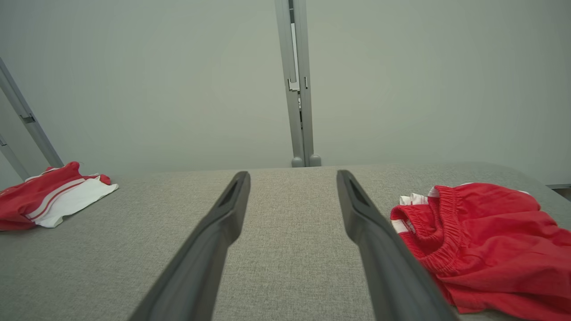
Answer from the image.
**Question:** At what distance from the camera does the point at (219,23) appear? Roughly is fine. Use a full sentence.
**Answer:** The depth of the point at (219,23) is 22 inches.

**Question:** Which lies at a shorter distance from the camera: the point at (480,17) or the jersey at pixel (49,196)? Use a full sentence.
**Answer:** Between the point at (480,17) and the jersey at pixel (49,196), the one that comes first in depth is the jersey at pixel (49,196).

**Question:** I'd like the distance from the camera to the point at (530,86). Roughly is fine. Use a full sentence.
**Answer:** The point at (530,86) has a depth from the camera of 21 inches.

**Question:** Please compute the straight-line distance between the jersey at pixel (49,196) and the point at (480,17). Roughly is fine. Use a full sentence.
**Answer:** The estimated distance from the point at (480,17) to the jersey at pixel (49,196) is 37 inches.

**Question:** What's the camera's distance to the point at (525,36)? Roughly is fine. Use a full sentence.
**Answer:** The distance between the lens and the point at (525,36) is 18 inches.

